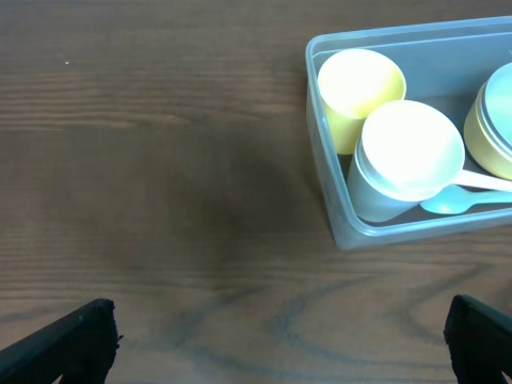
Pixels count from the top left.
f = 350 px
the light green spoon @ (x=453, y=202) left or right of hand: Right.
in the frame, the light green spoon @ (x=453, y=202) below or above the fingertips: Above.
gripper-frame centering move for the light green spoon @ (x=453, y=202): 18.2 centimeters to the right; 9.1 centimeters down.
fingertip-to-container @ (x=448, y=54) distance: 35.0 centimeters.
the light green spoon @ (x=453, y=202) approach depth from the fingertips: 24.1 centimeters.
